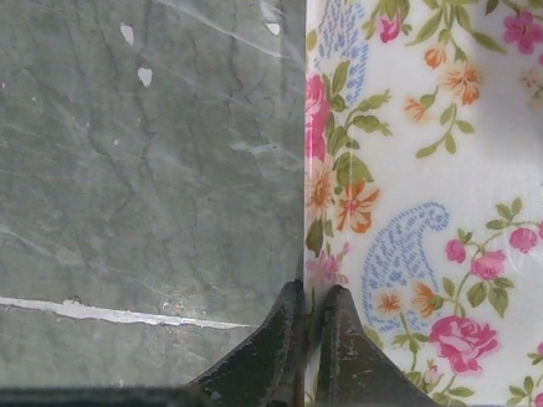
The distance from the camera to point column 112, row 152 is 15.1 centimetres.
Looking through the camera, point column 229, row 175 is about 14.8 centimetres away.
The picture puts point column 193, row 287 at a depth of 15.9 centimetres.
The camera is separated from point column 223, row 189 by 15.0 centimetres.
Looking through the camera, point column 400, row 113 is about 13.4 centimetres away.
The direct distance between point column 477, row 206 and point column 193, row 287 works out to 8.3 centimetres.
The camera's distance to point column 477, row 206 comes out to 13.7 centimetres.
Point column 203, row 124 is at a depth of 14.6 centimetres.
